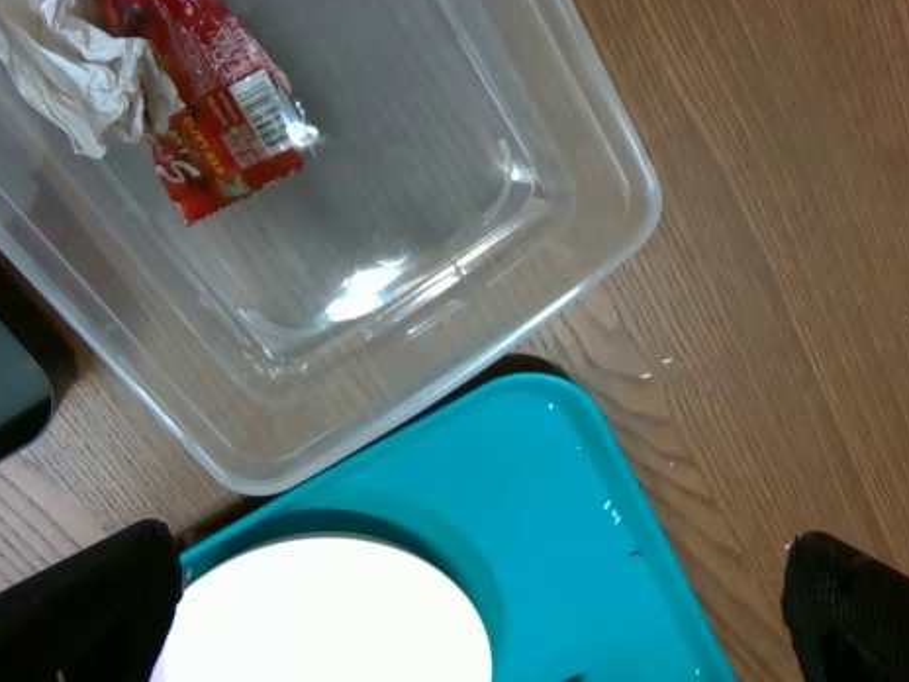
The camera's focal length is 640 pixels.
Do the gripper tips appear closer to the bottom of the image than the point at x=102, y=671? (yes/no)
no
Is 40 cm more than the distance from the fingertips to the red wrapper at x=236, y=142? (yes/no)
yes
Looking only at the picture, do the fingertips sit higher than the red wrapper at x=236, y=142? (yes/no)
no
